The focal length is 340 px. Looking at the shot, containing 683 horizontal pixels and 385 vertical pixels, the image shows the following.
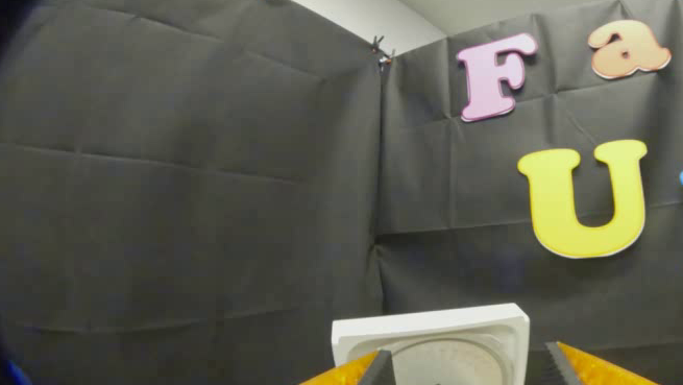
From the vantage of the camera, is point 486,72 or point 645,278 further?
point 486,72

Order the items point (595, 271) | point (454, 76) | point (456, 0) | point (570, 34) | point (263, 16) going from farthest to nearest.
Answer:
point (456, 0)
point (454, 76)
point (263, 16)
point (570, 34)
point (595, 271)

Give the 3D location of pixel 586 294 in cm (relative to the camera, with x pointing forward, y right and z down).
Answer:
(58.3, 55.0, 27.9)

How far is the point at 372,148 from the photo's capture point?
124.6 cm

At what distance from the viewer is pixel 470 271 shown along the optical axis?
0.84 meters

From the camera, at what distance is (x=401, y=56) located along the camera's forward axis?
4.360 ft

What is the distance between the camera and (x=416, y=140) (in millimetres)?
1121

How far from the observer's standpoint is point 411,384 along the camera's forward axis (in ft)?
1.14

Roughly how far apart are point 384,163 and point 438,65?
0.47 meters

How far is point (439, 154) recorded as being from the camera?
1.02 m

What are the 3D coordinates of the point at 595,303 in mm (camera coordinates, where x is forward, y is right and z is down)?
(560, 564, 300)

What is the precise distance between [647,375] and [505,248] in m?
0.55

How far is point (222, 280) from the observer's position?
76.3cm

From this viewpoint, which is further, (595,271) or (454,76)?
(454,76)

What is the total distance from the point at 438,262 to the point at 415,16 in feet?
8.77

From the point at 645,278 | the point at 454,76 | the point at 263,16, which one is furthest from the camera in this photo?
the point at 454,76

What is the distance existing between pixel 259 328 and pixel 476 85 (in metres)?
1.05

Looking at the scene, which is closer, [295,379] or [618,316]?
[618,316]

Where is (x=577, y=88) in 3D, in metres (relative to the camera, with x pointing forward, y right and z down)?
(0.705, 0.618, -0.346)

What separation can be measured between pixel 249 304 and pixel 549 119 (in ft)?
3.19

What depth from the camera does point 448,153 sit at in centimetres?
99.8

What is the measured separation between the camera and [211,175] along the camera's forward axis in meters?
0.79

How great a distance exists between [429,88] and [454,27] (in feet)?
6.85
